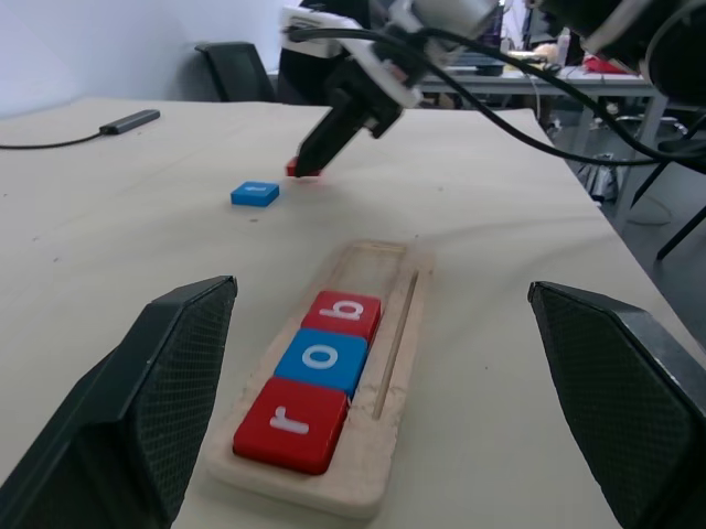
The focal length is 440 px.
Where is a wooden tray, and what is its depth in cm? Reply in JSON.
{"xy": [391, 272], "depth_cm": 24.5}
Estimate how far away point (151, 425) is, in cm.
6.1
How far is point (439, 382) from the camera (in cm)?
17.4
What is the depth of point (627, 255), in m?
0.271
